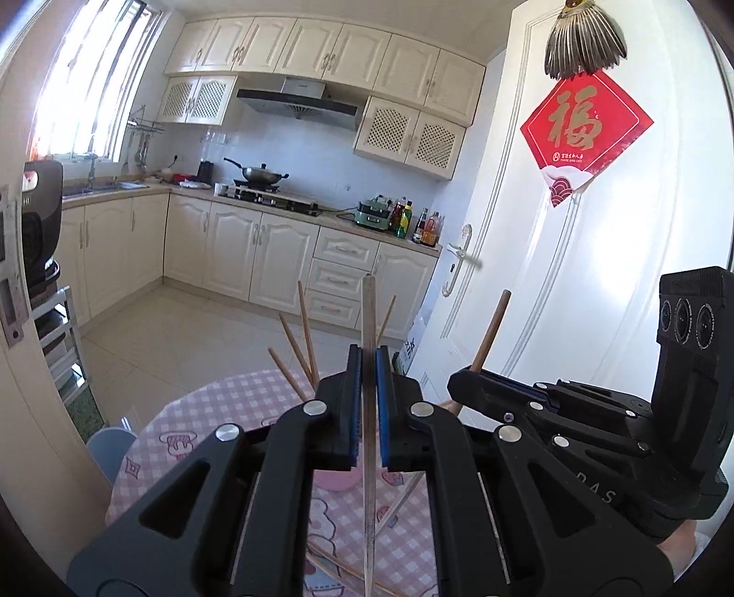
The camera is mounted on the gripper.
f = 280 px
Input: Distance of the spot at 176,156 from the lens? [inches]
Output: 76.6 in.
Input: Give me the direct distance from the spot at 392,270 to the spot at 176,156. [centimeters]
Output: 218.1 cm.
